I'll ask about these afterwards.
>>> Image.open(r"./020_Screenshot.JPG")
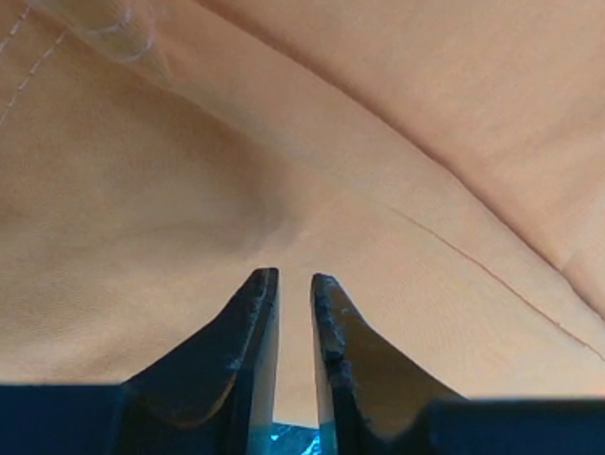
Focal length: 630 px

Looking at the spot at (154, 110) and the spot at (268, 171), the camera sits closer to the spot at (154, 110).
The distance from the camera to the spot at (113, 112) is 0.119 meters.
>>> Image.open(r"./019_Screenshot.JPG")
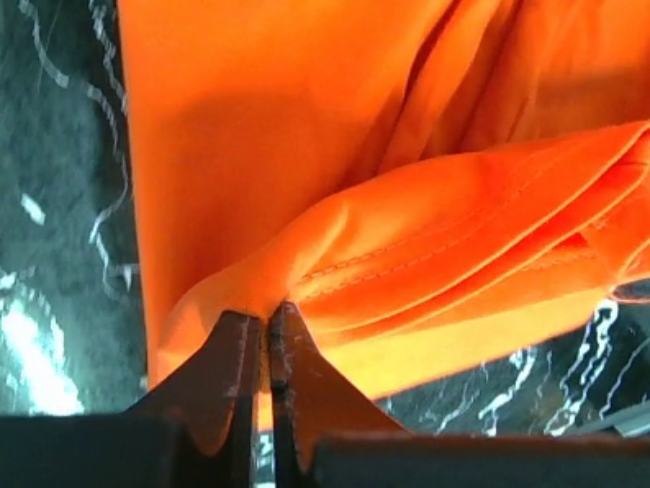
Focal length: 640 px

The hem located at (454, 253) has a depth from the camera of 0.165 meters.
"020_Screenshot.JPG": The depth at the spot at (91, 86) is 0.113 meters.
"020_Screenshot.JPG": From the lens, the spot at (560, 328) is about 0.260 meters away.
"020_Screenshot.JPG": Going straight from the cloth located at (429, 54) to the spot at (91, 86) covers 0.075 meters.
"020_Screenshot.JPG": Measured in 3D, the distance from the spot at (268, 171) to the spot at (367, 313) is 0.077 meters.
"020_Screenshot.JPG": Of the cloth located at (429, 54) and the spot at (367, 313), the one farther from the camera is the spot at (367, 313).
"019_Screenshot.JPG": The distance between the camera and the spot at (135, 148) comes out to 0.174 meters.
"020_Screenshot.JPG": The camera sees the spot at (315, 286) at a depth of 0.136 meters.
